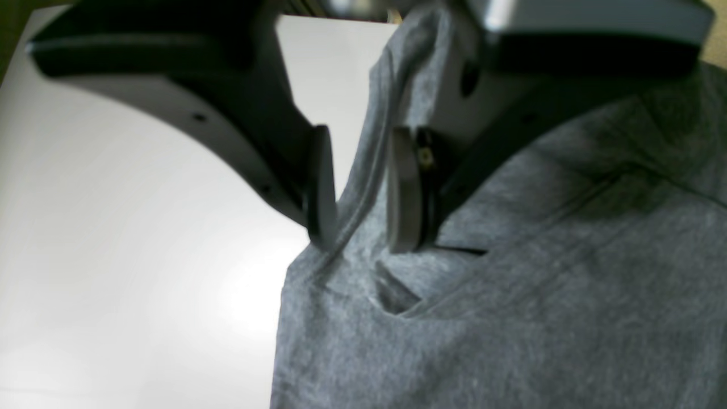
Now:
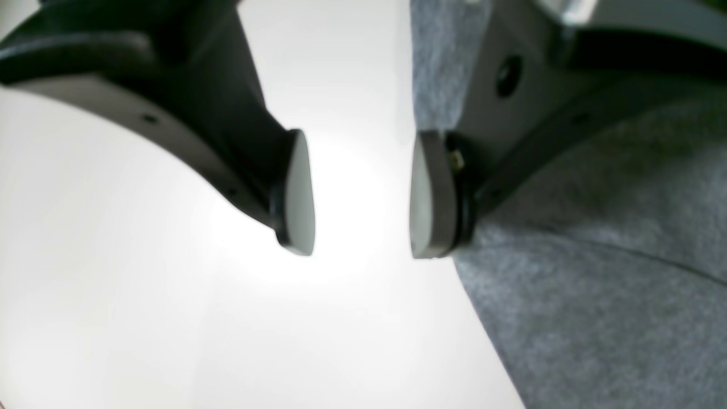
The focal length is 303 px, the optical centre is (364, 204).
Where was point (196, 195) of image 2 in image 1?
[126, 367]
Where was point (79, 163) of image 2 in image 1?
[57, 308]
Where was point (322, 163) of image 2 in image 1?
[217, 373]
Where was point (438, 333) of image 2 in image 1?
out of view
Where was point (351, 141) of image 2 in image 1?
[239, 362]
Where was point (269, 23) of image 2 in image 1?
[206, 250]
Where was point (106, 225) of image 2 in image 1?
[65, 365]
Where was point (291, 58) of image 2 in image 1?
[214, 280]
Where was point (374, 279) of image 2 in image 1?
out of view
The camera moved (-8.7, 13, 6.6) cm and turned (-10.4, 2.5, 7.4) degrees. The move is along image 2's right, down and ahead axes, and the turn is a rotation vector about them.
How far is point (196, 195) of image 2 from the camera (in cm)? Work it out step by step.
In image 1: (126, 367)
Lens distortion: small
Corrected for the turn = (126, 367) rotated by (10.4, -2.5, -7.4) degrees = (144, 333)
Disparity in y = 333 - 195 = 138 px
Pixels from centre = 333 - 204 = 129 px
Depth = (focal length × move down - pixels from centre × move ahead) / disparity = (303 × 13 - 129 × 6.6) / 138 = (3939 - 851.4) / 138 = 3087.6 / 138 = 22.4 cm
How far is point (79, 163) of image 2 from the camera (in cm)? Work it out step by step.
In image 1: (57, 308)
Lens distortion: small
Corrected for the turn = (57, 308) rotated by (10.4, -2.5, -7.4) degrees = (60, 291)
Disparity in y = 291 - 163 = 128 px
Pixels from centre = 291 - 204 = 87 px
Depth = (focal length × move down - pixels from centre × move ahead) / disparity = (303 × 13 - 87 × 6.6) / 128 = (3939 - 574.2) / 128 = 3364.8 / 128 = 26.3 cm
